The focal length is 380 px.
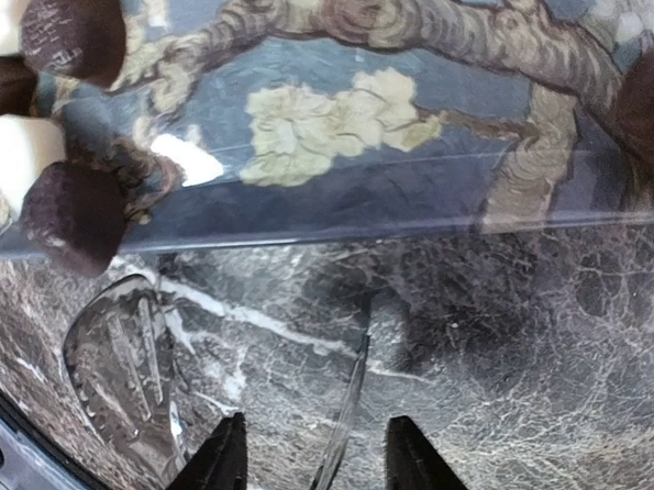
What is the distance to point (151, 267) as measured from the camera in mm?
112

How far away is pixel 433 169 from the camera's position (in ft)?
0.252

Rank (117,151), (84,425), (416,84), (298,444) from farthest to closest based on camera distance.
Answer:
(84,425) > (298,444) > (117,151) > (416,84)

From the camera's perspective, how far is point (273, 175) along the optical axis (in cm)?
8.6

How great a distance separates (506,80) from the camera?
0.067m

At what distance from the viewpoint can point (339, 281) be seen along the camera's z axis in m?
0.099

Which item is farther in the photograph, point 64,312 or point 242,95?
point 64,312

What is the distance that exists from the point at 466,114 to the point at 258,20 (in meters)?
0.049

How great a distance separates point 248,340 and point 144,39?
0.092 metres

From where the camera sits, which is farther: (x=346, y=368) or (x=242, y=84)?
(x=346, y=368)

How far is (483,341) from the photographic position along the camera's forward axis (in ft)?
0.315

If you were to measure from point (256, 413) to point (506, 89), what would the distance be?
0.127 metres

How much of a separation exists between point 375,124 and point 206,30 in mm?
45

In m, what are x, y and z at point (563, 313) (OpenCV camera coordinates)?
(0.064, 0.019, 0.088)

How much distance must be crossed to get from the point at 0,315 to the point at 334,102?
217mm

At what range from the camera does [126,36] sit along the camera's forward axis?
0.078m

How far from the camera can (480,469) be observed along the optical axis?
11.6 centimetres

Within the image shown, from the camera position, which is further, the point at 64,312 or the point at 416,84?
the point at 64,312

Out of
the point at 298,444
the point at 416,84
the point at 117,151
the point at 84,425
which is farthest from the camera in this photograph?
the point at 84,425

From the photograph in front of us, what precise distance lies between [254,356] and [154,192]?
5.9 centimetres

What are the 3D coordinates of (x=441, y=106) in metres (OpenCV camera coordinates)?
(0.024, -0.029, 0.072)

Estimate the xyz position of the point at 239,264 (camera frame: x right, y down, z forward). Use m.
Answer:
(-0.025, 0.005, 0.103)

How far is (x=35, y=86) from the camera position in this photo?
8.9 cm
